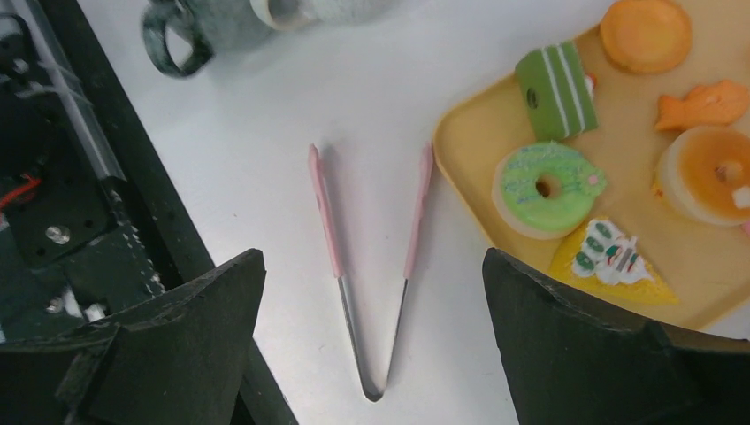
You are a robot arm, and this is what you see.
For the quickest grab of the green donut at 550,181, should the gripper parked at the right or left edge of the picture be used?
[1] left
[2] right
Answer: 2
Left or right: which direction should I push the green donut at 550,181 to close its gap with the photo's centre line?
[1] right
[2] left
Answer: 2
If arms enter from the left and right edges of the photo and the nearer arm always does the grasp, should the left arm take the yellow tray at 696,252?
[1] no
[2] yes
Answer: 1
